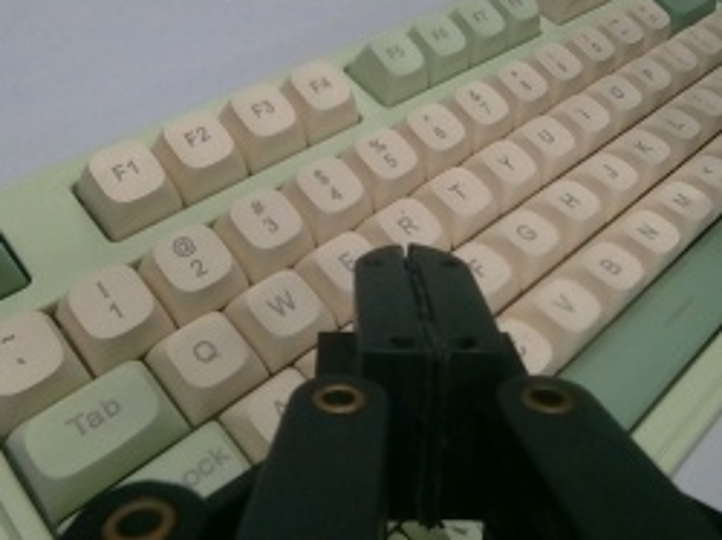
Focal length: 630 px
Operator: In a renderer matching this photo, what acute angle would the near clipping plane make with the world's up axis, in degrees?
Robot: 52
